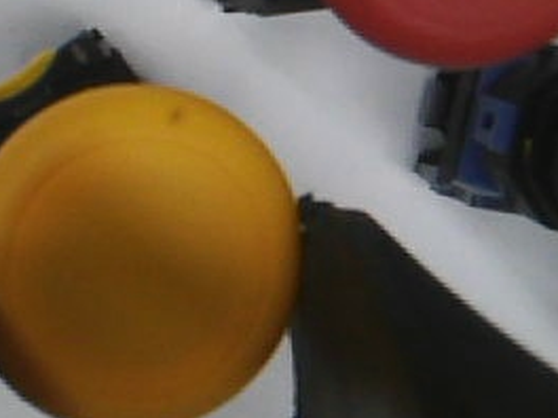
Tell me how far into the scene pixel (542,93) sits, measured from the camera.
16.8cm
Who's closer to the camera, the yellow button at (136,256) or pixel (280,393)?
The yellow button at (136,256)
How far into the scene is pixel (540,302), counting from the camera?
21.6cm
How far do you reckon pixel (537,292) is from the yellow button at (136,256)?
12.1cm
